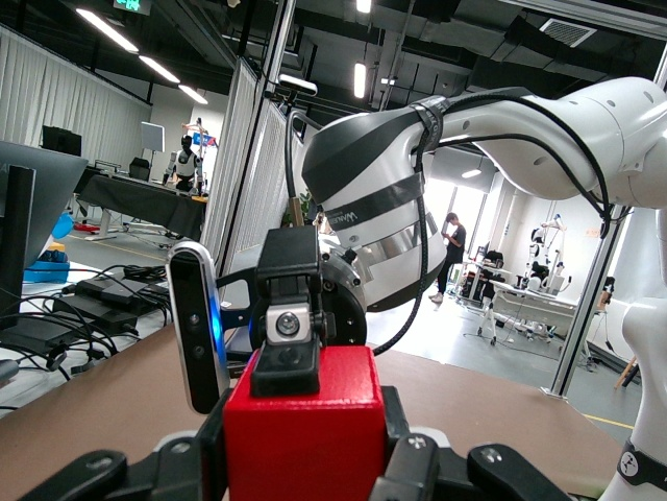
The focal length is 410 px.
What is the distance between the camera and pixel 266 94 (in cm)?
126.9

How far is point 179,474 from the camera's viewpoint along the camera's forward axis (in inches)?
3.98

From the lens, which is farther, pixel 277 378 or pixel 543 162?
pixel 543 162

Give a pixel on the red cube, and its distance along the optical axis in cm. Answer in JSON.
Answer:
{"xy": [304, 427], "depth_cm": 12.5}

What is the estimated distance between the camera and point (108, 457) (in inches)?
4.31

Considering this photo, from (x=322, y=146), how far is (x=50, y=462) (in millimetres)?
546

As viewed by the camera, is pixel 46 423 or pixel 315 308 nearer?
pixel 315 308

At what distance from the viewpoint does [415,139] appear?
416 mm

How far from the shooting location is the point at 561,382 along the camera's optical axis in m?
1.376

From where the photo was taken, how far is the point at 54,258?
1.246m

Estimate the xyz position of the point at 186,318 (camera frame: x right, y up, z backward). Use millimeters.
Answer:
(-84, -35, -224)

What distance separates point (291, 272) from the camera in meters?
0.163

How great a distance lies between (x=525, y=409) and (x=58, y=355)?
3.855 feet

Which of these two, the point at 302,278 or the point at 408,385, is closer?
the point at 302,278

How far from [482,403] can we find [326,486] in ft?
3.740

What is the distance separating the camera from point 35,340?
2.559 ft

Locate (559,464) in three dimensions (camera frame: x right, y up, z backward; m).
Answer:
(0.493, -0.465, -0.887)

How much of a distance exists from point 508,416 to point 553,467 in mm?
212
